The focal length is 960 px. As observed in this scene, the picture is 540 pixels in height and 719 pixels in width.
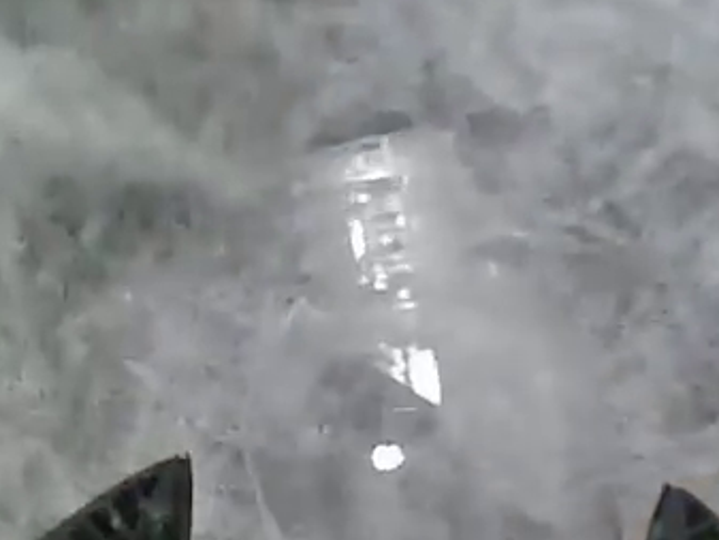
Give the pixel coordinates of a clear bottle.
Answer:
(402, 385)

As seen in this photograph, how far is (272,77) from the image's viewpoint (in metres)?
0.125

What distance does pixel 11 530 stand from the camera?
131 millimetres

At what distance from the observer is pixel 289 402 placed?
13.5 centimetres

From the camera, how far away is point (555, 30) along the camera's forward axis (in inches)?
5.02

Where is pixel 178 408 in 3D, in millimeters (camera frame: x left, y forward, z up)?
(25, 131, -19)

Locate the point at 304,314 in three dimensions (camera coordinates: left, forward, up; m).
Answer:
(0.008, 0.133, -0.006)

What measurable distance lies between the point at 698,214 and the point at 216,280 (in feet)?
0.215

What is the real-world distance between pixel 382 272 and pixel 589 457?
4.1cm

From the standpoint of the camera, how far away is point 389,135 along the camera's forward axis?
128 millimetres

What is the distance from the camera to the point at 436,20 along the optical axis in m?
0.126

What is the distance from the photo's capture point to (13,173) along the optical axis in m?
0.123

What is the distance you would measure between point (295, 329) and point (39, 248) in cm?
3.6

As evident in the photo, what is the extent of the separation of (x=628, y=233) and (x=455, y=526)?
49 millimetres

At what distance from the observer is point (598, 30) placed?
12.8cm
